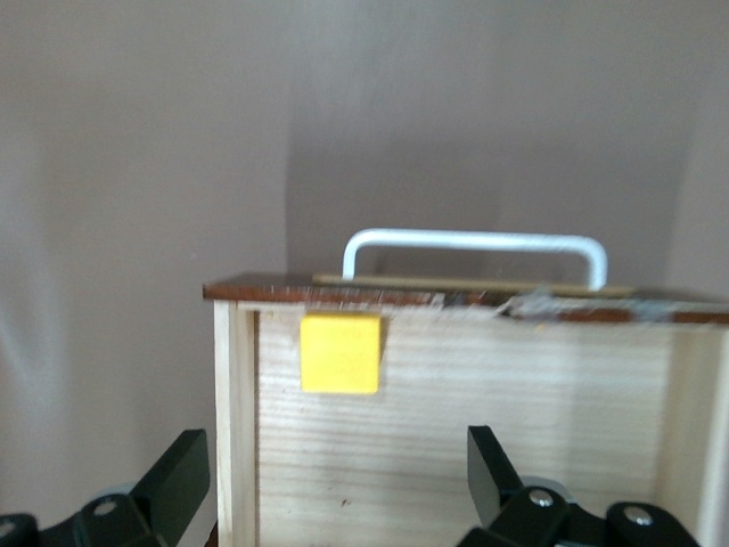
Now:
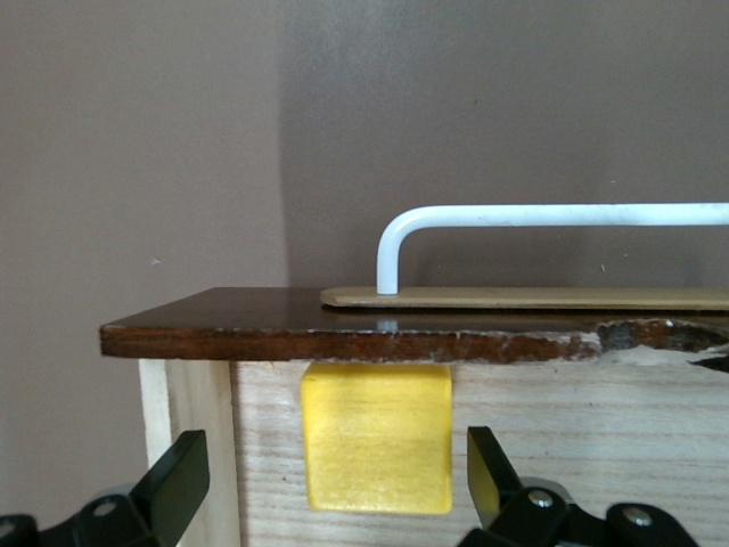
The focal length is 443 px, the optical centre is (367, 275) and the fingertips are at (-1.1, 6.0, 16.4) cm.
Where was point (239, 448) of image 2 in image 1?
[257, 371]
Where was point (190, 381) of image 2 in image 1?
[237, 322]
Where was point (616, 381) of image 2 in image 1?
[480, 333]
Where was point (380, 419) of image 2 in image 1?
[341, 340]
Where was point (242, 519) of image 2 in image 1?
[256, 416]
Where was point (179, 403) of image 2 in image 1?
[232, 333]
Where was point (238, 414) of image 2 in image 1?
[258, 349]
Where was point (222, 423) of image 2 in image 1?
[249, 353]
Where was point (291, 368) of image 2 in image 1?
[291, 320]
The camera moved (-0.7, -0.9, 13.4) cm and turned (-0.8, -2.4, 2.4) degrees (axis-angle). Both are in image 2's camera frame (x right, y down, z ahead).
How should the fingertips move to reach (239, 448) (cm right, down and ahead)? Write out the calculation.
In image 1: (257, 371)
Lens distortion: small
With the camera's turn undone = (257, 371) rotated by (0.8, 2.4, -2.4) degrees = (281, 368)
Shift in y = 368 - 448 = -80 px
Pixels from centre = 368 - 275 = 93 px
Depth = (focal length * move down - pixels from centre * move ahead) / shift = (443 * (-0.9) - 93 * 13.4) / (-80) = (-398.7 - 1246.2) / (-80) = -1644.9 / (-80) = 20.6 cm
Right of the camera = (x - centre x) * depth / focal length = (239 - 367) * 20.6 / 443 = -6.0 cm
Down from the camera = (y - centre y) * depth / focal length = (448 - 275) * 20.6 / 443 = 8.0 cm
From the fingertips = (right, down, depth) - fingertips = (-6.0, 8.0, 20.6) - (-1.1, 6.0, 16.4) = (-4.9, 2.0, 4.2) cm
Would the fingertips close on that exact spot? no
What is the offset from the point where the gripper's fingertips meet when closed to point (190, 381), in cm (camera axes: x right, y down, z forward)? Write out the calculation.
In image 1: (237, 322)
Lens distortion: small
With the camera's turn undone = (237, 322) rotated by (0.8, 2.4, -2.4) degrees = (259, 320)
Shift in x = 259 - 190 = 69 px
Pixels from centre = 259 - 367 = -108 px
Depth = (focal length * move right - pixels from centre * move ahead) / shift = (443 * (-0.7) - (-108) * 13.4) / 69 = (-310.1 - (-1447.2)) / 69 = 1137.1 / 69 = 16.5 cm
Right of the camera = (x - centre x) * depth / focal length = (190 - 367) * 16.5 / 443 = -6.6 cm
Down from the camera = (y - centre y) * depth / focal length = (381 - 275) * 16.5 / 443 = 3.9 cm
From the fingertips = (right, down, depth) - fingertips = (-6.6, 3.9, 16.5) - (-1.1, 6.0, 16.4) = (-5.5, -2.1, 0.1) cm
Would the fingertips close on that exact spot? no
